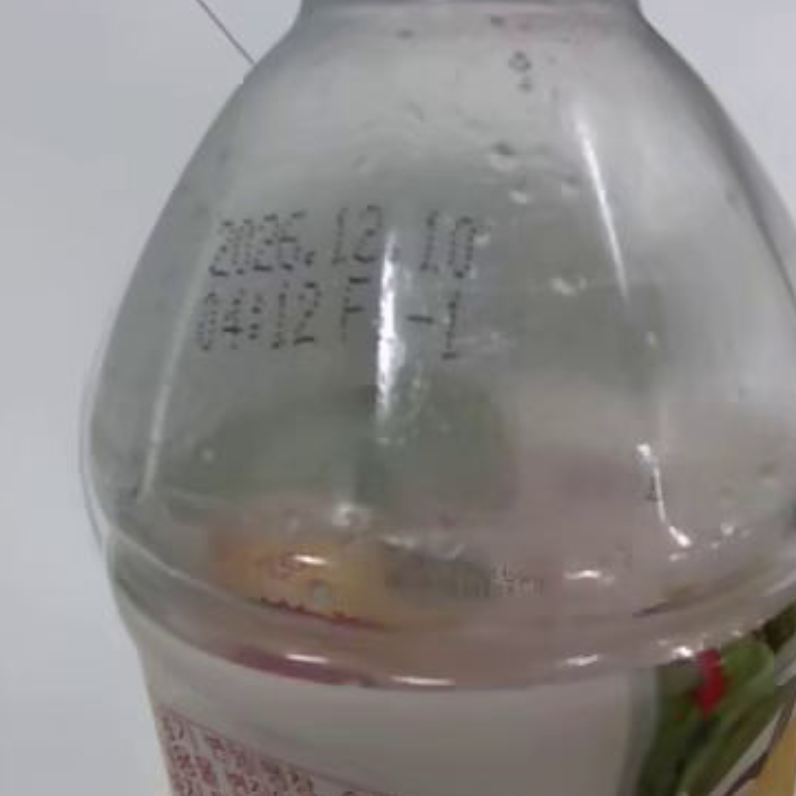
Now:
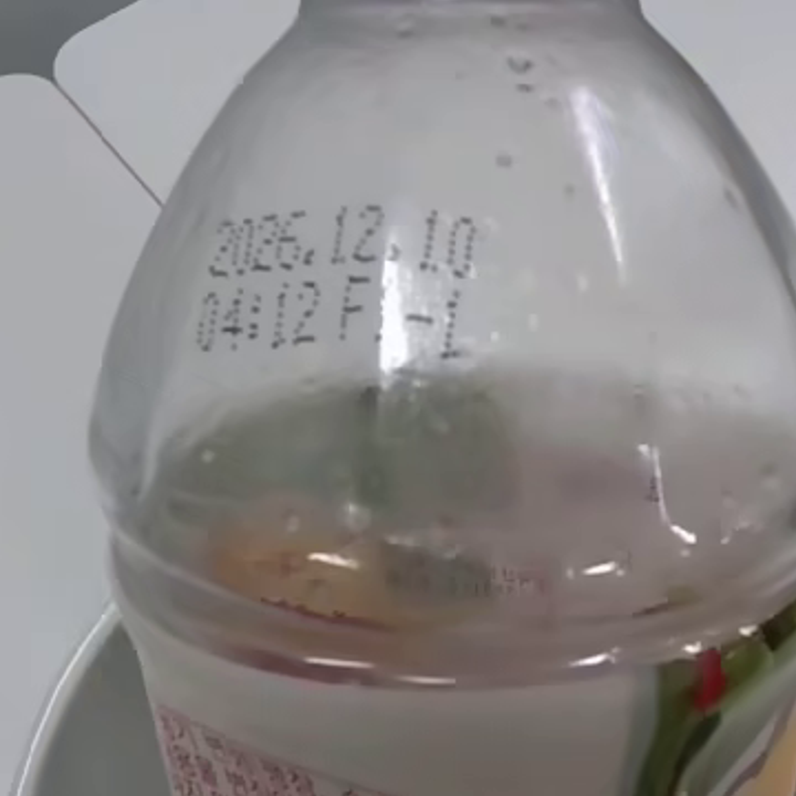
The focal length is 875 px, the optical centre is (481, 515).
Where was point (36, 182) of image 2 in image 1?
out of view
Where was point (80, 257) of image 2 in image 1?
[142, 64]
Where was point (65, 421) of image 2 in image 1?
[126, 208]
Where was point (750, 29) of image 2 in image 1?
out of view
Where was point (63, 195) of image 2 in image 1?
[126, 8]
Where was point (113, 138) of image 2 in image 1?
out of view
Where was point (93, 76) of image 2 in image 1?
out of view
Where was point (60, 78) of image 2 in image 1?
out of view
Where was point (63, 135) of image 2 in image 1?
out of view
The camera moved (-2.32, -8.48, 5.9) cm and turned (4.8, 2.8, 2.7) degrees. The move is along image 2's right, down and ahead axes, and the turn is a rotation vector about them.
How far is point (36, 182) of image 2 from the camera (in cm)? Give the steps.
Same point in image 1: out of view, so can't triangulate
Depth ≈ 56.1 cm
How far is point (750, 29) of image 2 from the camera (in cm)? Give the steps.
Same point in image 1: out of view, so can't triangulate
Depth ≈ 61.4 cm
